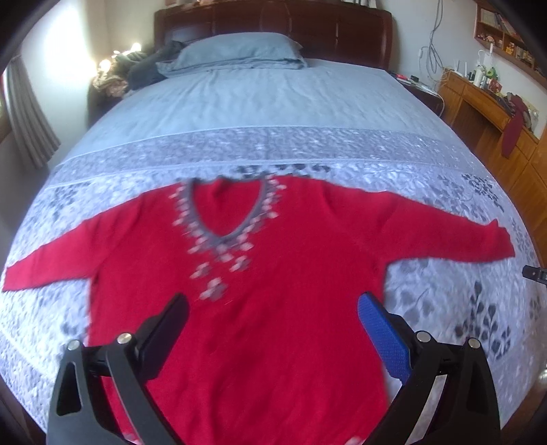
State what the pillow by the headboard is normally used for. It is normally used to support a person's head while they sleep or rest.
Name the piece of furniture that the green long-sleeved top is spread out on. The long-sleeved top is red, not green, and it is spread out on a bed.
Would the spot at pixel (211, 302) be farther from the viewpoint than the spot at pixel (291, 96)? Answer yes or no. no
How far would I have to move to get from the red knit sweater @ (273, 291) to the spot at pixel (198, 291) in a straight line? In inches, please. 3.9
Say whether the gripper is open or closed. The gripper is open, with its black jaws spread apart.
How far away from the viewer does the red knit sweater @ (273, 291) sit? In inches, please. 10.2
